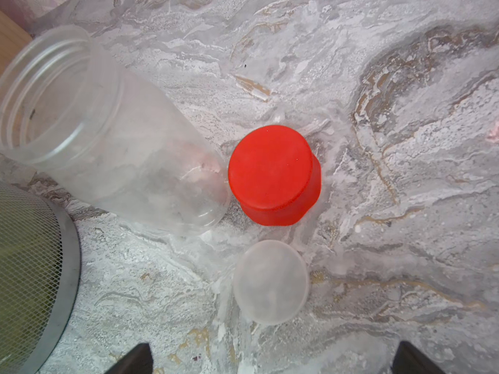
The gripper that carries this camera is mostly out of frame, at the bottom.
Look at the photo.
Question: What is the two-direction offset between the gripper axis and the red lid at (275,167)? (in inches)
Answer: To center the red lid at (275,167) on the tool axis, the gripper moves 0.1 in to the right and 1.5 in up.

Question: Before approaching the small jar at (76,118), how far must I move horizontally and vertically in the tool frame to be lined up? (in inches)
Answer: Go 3.1 in to the left and 3.0 in up.

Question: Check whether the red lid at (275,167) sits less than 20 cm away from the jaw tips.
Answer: yes

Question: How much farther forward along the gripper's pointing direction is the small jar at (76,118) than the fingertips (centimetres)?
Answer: Around 4.2 cm to go.

